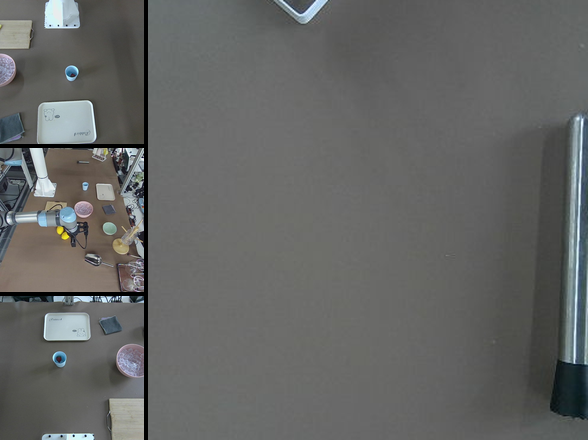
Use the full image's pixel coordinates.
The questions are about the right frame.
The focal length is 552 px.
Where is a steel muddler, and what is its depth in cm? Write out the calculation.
Pixel: (580, 262)
Edge pixels: (574, 417), (581, 115)
Apparent size = √((581 - 574)² + (417 - 115)²) = 302 px
Real size ≈ 21.0 cm
Depth = focal length · real size / apparent size = 552 · 21.0 / 302 = 38.4 cm
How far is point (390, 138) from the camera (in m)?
0.399
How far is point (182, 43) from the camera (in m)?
0.404
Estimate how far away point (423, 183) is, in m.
0.397
